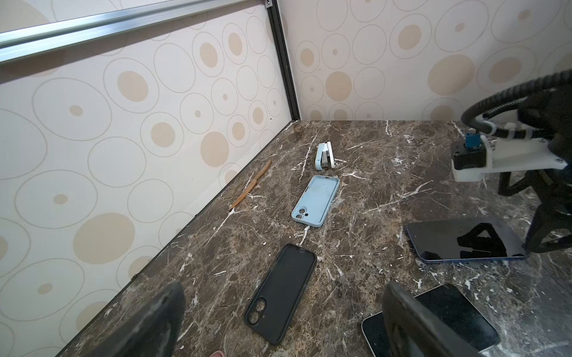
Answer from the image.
Prompt: Which is it in the photo: is the black phone case at column 283, row 286 up or down from the light blue phone case at column 314, row 202? Format: JSON
Response: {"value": "down"}

Prompt: Quick one: the black phone case at column 283, row 286 wider than 4 cm? Format: JSON
Response: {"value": true}

Prompt: Would the gripper, opening to 4 cm, be too small for the light blue phone case at column 314, row 202? Format: JSON
Response: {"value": true}

